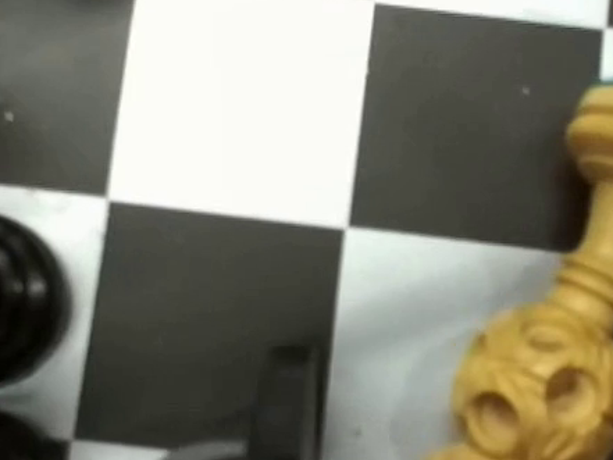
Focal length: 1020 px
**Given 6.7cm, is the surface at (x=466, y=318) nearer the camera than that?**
no

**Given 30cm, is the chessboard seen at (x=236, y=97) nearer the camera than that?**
yes

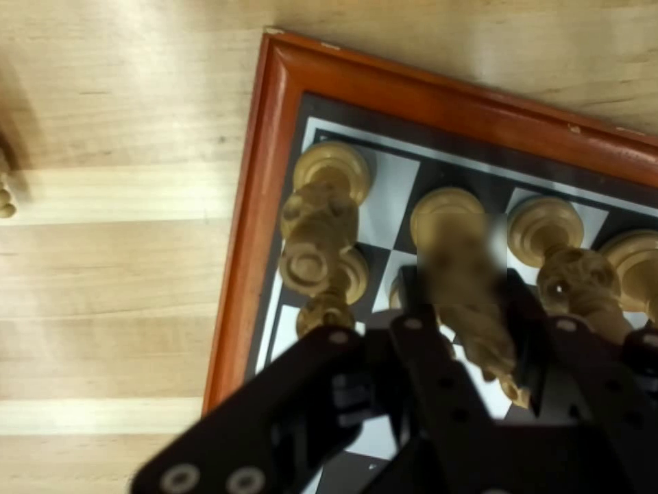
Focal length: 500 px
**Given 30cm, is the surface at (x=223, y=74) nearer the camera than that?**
yes

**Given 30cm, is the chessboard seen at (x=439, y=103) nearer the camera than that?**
yes

